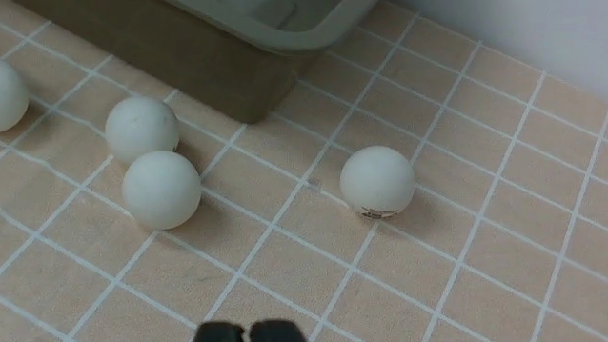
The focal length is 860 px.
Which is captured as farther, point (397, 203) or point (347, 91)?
point (347, 91)

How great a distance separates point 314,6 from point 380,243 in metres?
0.207

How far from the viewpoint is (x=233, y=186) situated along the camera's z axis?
47.5 centimetres

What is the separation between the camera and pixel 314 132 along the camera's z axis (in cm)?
52.0

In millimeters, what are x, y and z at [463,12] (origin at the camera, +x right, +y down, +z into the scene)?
(113, -113, 629)

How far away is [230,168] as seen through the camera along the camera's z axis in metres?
0.483

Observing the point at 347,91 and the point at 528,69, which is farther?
the point at 528,69

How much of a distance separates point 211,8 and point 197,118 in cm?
9.1

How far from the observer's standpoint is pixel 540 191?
0.533m

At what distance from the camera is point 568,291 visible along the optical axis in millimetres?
483

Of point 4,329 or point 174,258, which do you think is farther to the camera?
point 174,258

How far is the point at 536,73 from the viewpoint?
61.4 cm

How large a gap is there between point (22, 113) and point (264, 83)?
13.2 cm

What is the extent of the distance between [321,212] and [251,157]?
0.053 m

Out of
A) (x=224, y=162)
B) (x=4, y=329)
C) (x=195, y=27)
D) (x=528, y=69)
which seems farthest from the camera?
(x=528, y=69)

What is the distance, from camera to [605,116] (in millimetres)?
599

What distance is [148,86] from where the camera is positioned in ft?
1.680

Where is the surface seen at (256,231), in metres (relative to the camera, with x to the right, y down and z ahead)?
(-0.025, 0.032, 0.458)

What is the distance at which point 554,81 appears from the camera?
614 mm

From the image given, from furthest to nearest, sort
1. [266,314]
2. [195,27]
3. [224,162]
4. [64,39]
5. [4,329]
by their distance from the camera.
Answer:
[64,39]
[224,162]
[195,27]
[266,314]
[4,329]

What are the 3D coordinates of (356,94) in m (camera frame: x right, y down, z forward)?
(0.033, -0.049, 0.554)

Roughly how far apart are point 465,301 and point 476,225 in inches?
2.22

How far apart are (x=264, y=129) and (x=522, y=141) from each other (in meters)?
0.167
